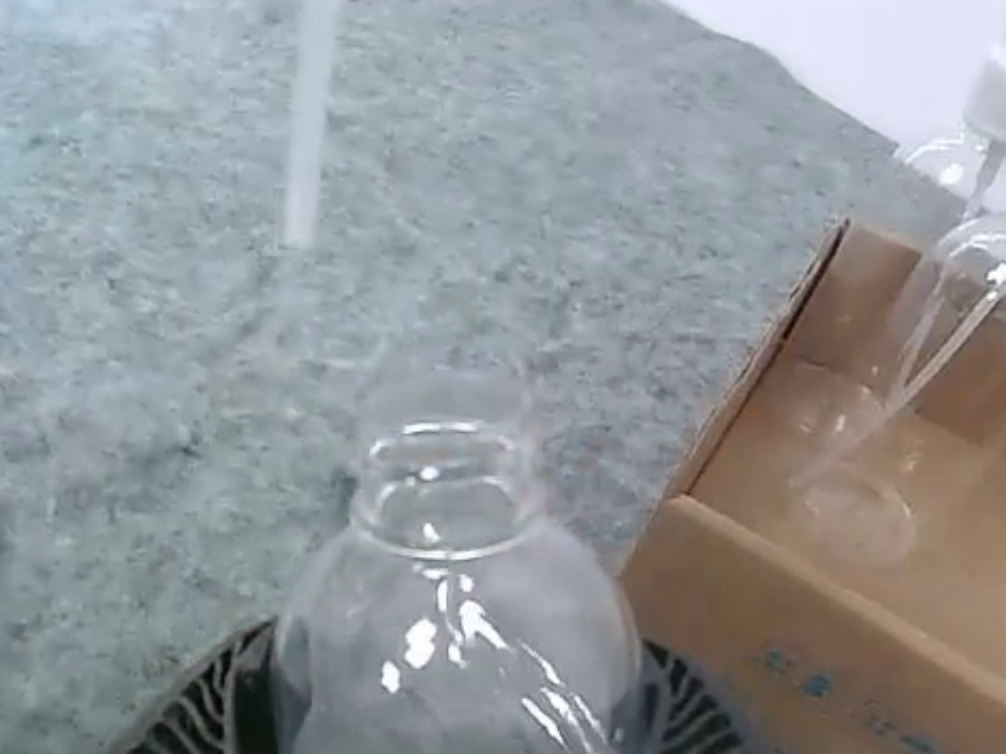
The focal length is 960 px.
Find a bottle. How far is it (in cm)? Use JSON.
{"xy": [456, 646], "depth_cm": 11.0}
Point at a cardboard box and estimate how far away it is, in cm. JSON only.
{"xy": [964, 669], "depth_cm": 19.0}
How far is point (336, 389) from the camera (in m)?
0.270
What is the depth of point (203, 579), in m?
0.225
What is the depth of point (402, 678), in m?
0.109
